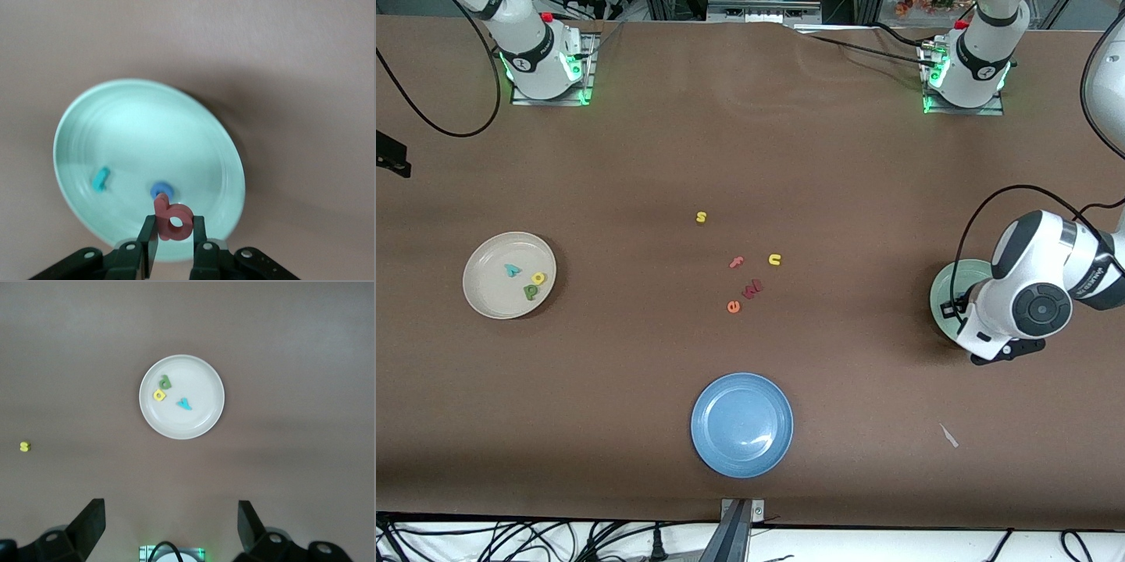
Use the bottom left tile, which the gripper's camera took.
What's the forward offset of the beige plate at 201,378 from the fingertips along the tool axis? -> Approximately 0.38 m.
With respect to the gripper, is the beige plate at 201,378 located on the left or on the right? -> Right.
